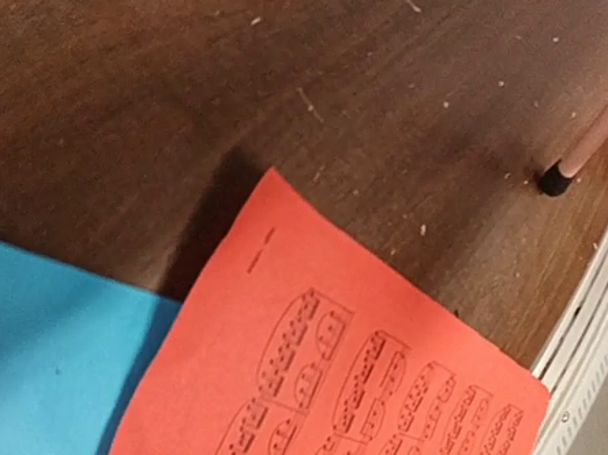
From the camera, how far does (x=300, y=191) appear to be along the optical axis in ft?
0.637

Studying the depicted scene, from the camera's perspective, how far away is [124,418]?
0.150m

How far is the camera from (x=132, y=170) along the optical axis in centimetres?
15.8

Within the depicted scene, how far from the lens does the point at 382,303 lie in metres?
0.214

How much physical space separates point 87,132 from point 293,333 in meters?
0.113

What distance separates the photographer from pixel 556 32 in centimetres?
31.5

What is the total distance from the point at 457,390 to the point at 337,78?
186 mm

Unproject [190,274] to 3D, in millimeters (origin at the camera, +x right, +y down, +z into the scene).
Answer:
(-43, 17, 169)

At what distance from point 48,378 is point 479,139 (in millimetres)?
249

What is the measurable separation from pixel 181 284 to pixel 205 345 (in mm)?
24

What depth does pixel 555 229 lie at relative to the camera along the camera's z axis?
0.308 m

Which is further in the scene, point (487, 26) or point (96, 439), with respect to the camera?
point (487, 26)

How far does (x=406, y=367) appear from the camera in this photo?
0.742ft

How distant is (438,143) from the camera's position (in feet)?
0.780

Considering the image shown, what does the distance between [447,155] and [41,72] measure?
0.658 feet

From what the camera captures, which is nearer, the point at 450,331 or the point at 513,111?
the point at 450,331

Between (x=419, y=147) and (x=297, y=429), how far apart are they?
0.151 metres

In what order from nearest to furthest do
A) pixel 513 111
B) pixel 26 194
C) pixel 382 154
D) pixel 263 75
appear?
1. pixel 26 194
2. pixel 263 75
3. pixel 382 154
4. pixel 513 111

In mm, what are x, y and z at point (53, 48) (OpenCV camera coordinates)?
(-90, -64, 140)

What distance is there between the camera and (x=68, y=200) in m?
0.146

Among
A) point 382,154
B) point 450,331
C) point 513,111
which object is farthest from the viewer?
point 513,111

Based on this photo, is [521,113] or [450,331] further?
[521,113]

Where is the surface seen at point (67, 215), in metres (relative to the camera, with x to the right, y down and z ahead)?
(-0.082, -0.005, 0.145)
